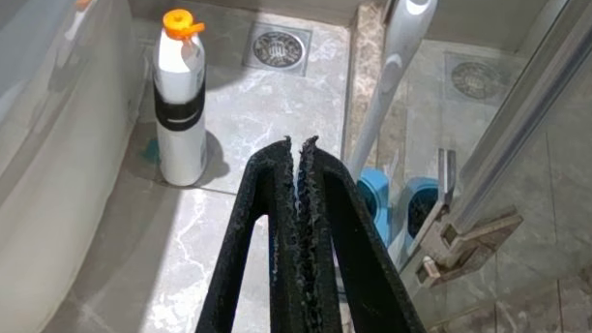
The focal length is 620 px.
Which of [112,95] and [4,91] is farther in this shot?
[112,95]

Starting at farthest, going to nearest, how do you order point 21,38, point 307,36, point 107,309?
point 307,36 → point 107,309 → point 21,38

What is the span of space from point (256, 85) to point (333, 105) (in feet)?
0.396

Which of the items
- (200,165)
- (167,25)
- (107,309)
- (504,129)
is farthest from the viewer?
(200,165)

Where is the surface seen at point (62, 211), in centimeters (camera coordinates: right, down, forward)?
(-26.6, 5.1, 68.0)

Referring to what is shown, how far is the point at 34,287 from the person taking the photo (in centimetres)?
65.5

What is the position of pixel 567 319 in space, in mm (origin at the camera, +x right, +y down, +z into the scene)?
(328, 189, 795)

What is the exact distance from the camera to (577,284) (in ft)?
2.733

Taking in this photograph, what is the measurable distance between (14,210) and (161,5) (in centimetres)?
57.5

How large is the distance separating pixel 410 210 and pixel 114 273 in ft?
1.290

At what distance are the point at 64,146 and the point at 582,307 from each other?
66.0cm

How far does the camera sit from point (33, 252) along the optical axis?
62.9 cm

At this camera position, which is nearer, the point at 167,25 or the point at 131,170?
the point at 167,25

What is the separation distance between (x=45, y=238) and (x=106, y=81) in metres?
0.222

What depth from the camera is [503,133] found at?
0.388 meters

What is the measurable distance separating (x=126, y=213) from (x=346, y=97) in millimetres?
388

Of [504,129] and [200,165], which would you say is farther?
[200,165]

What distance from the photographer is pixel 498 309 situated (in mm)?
793

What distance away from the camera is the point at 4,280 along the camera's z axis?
59.7cm

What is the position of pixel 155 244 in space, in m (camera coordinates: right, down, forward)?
(-0.186, 0.101, 0.791)

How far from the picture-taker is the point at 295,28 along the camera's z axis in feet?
3.451

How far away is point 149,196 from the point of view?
829 millimetres

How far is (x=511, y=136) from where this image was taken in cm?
38.4
